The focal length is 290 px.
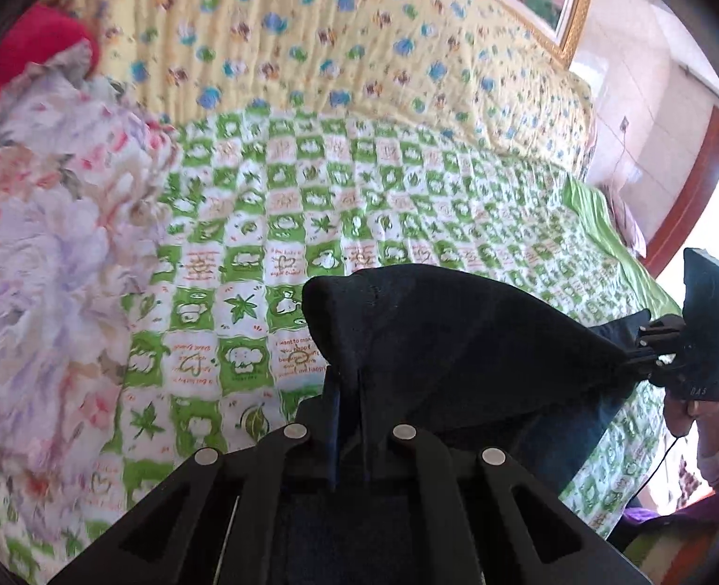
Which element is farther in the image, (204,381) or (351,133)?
(351,133)

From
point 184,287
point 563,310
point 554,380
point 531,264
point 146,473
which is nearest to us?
point 146,473

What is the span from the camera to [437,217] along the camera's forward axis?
39.1 centimetres

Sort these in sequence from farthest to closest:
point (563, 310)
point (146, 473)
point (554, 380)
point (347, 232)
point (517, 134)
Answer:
point (517, 134), point (563, 310), point (347, 232), point (554, 380), point (146, 473)

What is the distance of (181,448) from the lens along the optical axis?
0.461 ft

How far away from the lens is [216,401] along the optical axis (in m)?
0.17

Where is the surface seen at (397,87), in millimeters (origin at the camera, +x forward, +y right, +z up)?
(384, 65, 336)

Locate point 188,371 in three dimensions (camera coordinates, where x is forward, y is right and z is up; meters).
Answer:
(0.173, -0.121, -0.056)

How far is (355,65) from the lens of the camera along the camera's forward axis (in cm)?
33.8

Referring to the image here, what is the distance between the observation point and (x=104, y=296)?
0.563 feet

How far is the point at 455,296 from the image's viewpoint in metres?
0.15

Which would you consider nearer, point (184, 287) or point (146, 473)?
point (146, 473)

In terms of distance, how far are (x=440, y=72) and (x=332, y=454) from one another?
0.54 metres

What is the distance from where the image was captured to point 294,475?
0.06 meters

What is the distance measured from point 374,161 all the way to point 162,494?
425 mm

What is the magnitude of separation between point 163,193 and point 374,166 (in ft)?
0.93

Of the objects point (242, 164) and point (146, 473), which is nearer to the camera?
point (146, 473)

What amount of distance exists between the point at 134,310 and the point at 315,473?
0.21 metres

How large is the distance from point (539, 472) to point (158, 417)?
274 millimetres

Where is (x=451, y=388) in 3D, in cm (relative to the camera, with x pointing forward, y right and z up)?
(15.4, 5.3, -5.4)

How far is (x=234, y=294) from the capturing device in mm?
225

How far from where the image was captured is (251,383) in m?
0.19

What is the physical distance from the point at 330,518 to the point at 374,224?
0.29 metres
